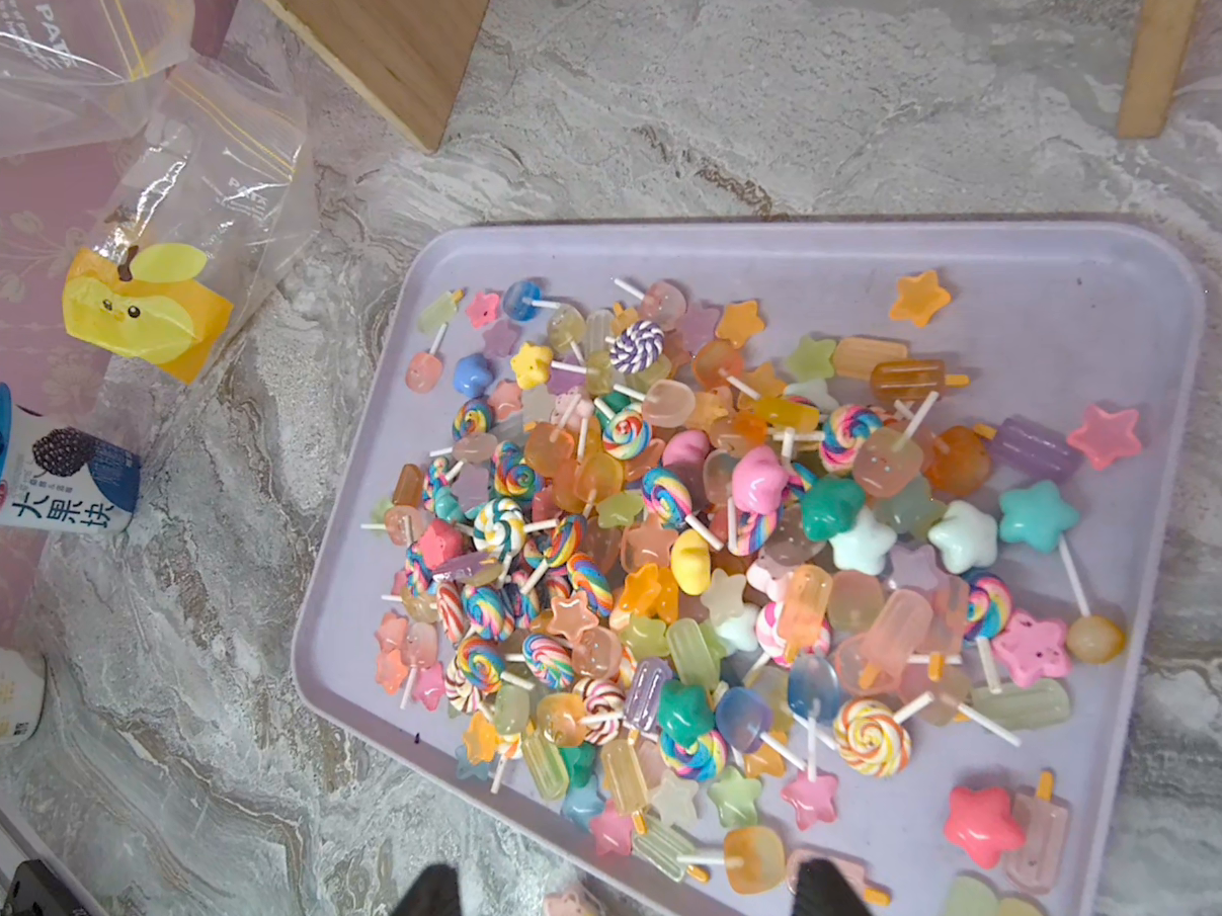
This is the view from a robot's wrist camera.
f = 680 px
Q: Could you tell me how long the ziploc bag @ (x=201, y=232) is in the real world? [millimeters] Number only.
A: 194
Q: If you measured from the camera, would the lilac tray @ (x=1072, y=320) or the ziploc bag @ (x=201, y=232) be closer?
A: lilac tray
